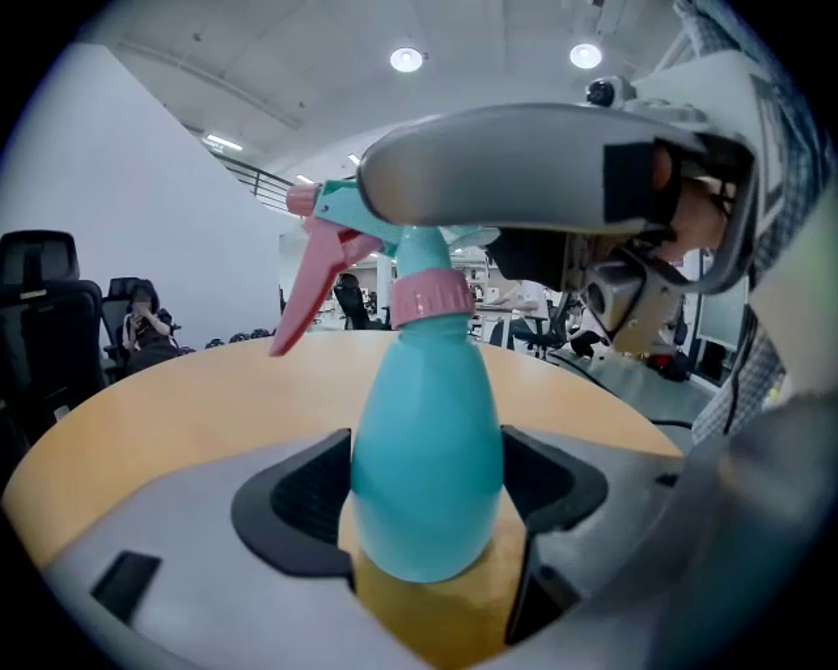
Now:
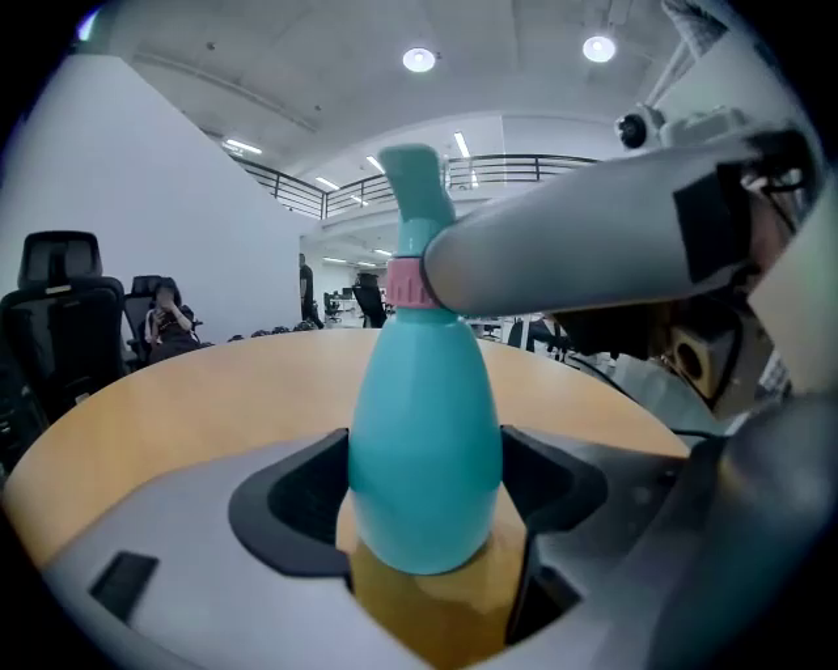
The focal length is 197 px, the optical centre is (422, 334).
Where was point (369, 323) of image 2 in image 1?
[351, 325]
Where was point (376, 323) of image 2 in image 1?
[358, 324]
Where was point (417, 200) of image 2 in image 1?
moved
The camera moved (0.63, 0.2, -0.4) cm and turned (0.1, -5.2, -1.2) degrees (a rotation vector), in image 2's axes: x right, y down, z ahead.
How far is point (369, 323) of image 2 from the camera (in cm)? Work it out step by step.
Same point in image 1: (351, 325)
Lens distortion: small
With the camera's turn undone = (351, 325) rotated by (-0.1, 5.2, 1.2) degrees = (371, 324)
Parallax in x = 371 - 369 = 2 px, too small to triangulate
Depth ≈ 215.0 cm
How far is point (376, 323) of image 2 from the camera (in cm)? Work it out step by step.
Same point in image 1: (358, 324)
Lens distortion: small
With the camera's turn undone = (358, 324) rotated by (-0.1, 5.2, 1.2) degrees = (377, 323)
Parallax in x = 377 - 376 = 1 px, too small to triangulate
Depth ≈ 212.9 cm
